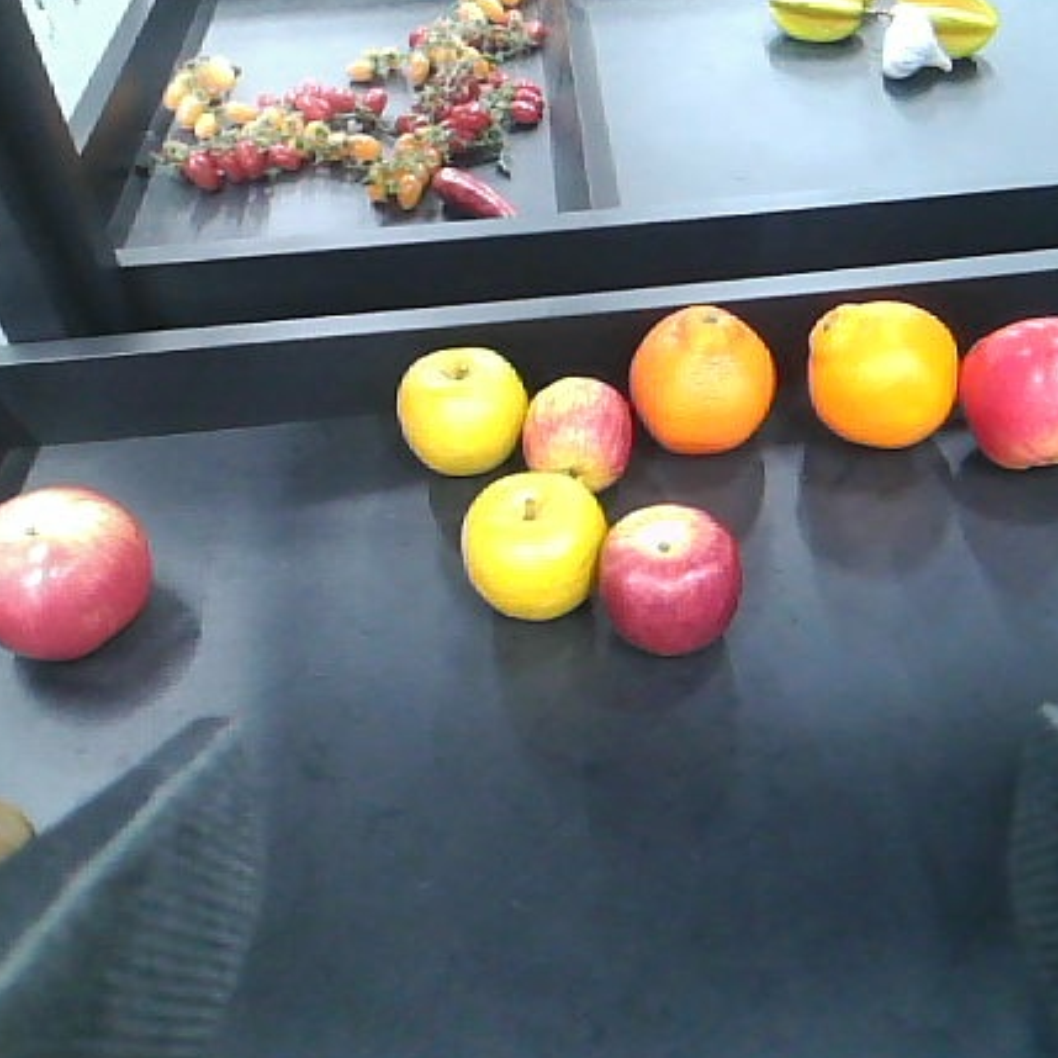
will need to grip the apple @ (667, 558), how wide is it
Tell me briefly. A gripper closing on the apple @ (667, 558) needs an opening of about 7.3 centimetres.
Say the depth of the apple @ (667, 558). Tell me briefly. In this image, the depth of the apple @ (667, 558) is roughly 62.9 centimetres.
